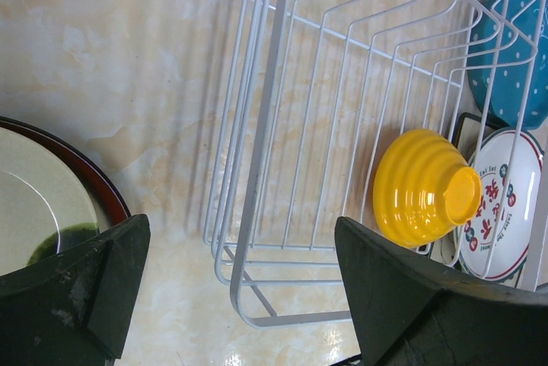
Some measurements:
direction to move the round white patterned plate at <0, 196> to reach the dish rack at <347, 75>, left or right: right
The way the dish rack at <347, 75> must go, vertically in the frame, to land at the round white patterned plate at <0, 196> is down.
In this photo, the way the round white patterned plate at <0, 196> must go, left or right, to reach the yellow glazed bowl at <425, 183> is right.
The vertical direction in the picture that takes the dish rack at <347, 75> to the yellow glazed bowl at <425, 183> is down.
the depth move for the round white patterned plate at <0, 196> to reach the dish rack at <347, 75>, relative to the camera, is farther
